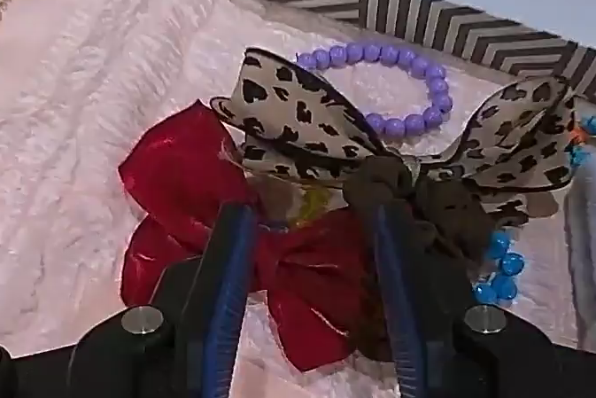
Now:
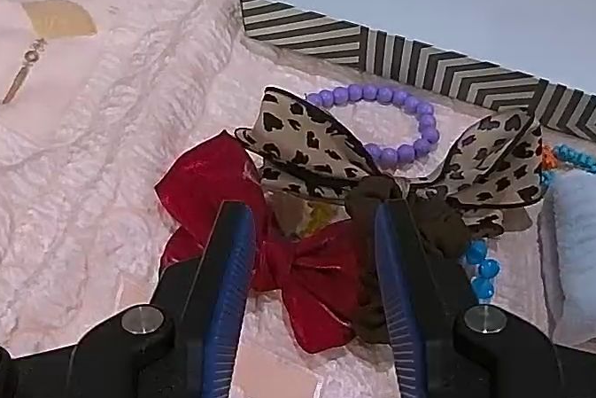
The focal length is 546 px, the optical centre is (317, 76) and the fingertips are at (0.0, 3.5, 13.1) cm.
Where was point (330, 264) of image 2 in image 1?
[326, 262]
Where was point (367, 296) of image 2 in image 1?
[371, 303]
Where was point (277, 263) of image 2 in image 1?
[261, 260]
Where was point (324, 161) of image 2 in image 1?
[318, 138]
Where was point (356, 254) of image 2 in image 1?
[357, 252]
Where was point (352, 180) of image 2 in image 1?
[351, 160]
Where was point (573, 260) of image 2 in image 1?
out of view
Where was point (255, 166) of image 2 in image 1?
[234, 143]
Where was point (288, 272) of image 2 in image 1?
[274, 270]
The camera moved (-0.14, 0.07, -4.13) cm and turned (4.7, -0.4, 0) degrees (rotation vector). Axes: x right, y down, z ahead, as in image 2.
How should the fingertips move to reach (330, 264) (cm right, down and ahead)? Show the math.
In image 1: (326, 262)
Lens distortion: small
With the camera's turn undone = (326, 262) rotated by (-4.7, 0.4, 0) degrees = (330, 314)
Shift in y = 314 - 264 = 50 px
Pixels from centre = 314 - 76 = 238 px
Depth = (focal length · move down - pixels from centre · move ahead) / shift = (546 · 0.07 - 238 · (-4.13)) / 50 = (38.22 - (-982.94)) / 50 = 1021.16 / 50 = 20.4 cm
Right of the camera ≈ 0.5 cm
Down from the camera ≈ 7.3 cm
Offset = (right, down, depth) - fingertips = (0.5, 7.3, 20.4) - (0.0, 3.5, 13.1) = (0.5, 3.8, 7.3) cm
Between the fingers? no
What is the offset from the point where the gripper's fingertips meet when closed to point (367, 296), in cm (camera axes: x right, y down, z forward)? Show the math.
In image 1: (371, 303)
Lens distortion: significant, but it mostly cancels in the depth
With the camera's turn undone = (371, 303) rotated by (-4.7, 0.4, 0) degrees = (377, 358)
Shift in y = 358 - 296 = 62 px
Pixels from centre = 358 - 76 = 282 px
Depth = (focal length · move down - pixels from centre · move ahead) / shift = (546 · 0.07 - 282 · (-4.13)) / 62 = (38.22 - (-1164.66)) / 62 = 1202.88 / 62 = 19.4 cm
Right of the camera ≈ 1.9 cm
Down from the camera ≈ 8.3 cm
Offset = (right, down, depth) - fingertips = (1.9, 8.3, 19.4) - (0.0, 3.5, 13.1) = (1.9, 4.8, 6.3) cm
Between the fingers? no
